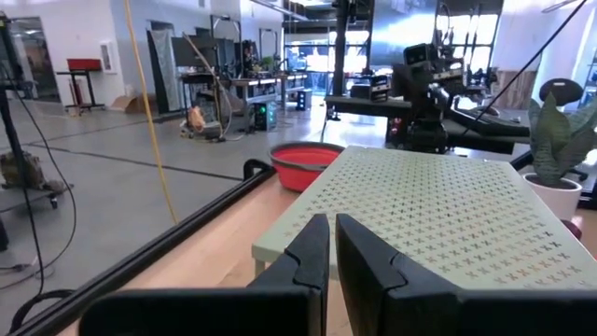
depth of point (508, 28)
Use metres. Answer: approx. 4.367 m
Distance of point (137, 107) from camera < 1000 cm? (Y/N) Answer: Y
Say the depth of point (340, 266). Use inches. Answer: approx. 3.7 in
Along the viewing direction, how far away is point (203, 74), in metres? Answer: approx. 4.703 m
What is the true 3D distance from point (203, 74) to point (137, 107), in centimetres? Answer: approx. 227.3 cm
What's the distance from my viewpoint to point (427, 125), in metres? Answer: approx. 0.702 m
